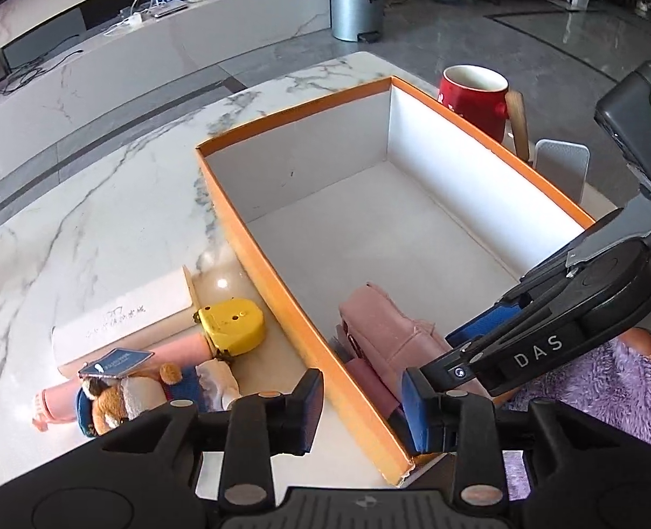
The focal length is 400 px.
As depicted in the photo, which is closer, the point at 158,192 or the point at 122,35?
the point at 158,192

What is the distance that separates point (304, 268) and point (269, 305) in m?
0.070

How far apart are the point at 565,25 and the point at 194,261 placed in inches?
115.64

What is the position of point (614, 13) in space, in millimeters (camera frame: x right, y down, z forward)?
(2728, -2542, 2603)

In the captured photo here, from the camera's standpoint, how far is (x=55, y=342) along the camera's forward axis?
0.324 meters

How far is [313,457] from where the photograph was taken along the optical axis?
0.283 metres

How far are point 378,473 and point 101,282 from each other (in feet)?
1.134

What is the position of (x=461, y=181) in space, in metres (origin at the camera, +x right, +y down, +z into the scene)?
(0.134, -0.083, 0.379)

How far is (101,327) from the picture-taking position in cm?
33.1

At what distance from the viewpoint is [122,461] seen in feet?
0.208

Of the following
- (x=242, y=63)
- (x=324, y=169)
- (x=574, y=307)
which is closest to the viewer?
(x=574, y=307)

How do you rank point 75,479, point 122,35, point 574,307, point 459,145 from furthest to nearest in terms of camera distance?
point 122,35 > point 459,145 > point 574,307 > point 75,479

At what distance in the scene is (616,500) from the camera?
0.145ft

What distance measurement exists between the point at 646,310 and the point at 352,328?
0.174 meters

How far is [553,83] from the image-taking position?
1.457 m

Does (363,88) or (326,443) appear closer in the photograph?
(326,443)

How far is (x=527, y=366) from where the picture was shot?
0.142m

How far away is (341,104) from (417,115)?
78mm

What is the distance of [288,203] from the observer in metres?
0.440

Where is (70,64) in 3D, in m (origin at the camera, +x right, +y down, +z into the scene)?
(-1.051, -0.810, 1.244)

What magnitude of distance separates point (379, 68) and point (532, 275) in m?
0.564

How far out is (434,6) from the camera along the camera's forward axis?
209.2 centimetres

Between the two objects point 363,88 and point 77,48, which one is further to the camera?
point 77,48
